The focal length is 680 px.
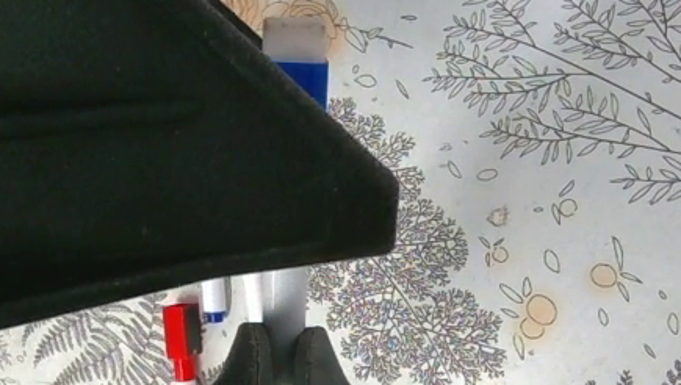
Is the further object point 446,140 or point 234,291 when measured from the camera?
point 234,291

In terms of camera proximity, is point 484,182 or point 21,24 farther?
point 484,182

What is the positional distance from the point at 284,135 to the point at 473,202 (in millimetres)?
173

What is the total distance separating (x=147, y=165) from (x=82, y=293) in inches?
0.74

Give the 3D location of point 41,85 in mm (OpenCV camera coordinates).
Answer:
(-36, -13, 81)

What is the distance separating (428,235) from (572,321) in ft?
0.20

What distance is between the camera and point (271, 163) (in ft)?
0.31

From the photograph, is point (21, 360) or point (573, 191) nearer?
point (573, 191)

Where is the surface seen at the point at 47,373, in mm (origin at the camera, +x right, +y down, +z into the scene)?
(-150, 92, 328)

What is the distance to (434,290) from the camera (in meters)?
0.26

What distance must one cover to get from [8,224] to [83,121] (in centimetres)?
1.7

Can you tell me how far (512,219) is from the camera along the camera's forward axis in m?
0.25

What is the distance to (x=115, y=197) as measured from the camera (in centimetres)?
8.8

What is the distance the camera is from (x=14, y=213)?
85 millimetres

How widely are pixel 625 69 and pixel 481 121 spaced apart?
0.05m

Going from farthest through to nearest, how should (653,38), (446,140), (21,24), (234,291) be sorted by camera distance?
(234,291) > (446,140) > (653,38) > (21,24)

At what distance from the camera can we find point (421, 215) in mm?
263

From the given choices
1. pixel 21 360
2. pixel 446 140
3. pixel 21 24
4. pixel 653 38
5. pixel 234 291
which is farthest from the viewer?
pixel 21 360

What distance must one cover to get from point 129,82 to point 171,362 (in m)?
0.24

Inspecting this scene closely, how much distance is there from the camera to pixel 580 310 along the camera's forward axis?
242 mm

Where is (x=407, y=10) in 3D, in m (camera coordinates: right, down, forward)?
(0.025, -0.068, 0.266)

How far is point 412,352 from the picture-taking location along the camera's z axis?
26.2 centimetres

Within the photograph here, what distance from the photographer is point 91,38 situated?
8.2 cm
